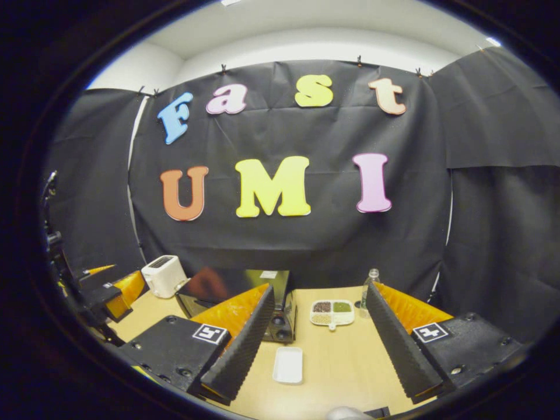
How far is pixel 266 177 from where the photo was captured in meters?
0.871

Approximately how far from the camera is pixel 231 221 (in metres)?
0.912

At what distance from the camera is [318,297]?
68.6cm

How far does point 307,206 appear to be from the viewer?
846 millimetres

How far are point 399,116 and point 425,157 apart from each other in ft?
0.885

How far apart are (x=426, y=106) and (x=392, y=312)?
1153 mm

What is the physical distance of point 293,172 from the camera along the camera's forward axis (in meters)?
0.846

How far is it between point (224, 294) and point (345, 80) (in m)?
1.202

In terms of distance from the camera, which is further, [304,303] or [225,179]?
[225,179]

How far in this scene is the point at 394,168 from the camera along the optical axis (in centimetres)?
72.1

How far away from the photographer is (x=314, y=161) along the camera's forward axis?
82.2 cm

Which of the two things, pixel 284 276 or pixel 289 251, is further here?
pixel 289 251

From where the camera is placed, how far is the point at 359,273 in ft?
2.662

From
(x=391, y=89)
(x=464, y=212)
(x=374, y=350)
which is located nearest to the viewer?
(x=374, y=350)

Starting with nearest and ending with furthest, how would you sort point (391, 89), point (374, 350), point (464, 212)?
1. point (374, 350)
2. point (464, 212)
3. point (391, 89)

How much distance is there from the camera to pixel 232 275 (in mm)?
586

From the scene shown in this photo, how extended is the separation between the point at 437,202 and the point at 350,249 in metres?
0.525

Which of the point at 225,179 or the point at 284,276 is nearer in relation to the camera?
the point at 284,276

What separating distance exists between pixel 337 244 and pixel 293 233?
0.688 feet

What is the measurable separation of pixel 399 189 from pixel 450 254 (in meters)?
0.476

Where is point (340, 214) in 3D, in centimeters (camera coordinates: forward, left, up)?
(80.7, -27.0, -2.2)

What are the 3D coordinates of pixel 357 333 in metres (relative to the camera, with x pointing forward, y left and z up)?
(0.432, -0.219, -0.441)

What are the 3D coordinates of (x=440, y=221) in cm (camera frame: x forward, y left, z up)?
(68.3, -78.3, -6.4)
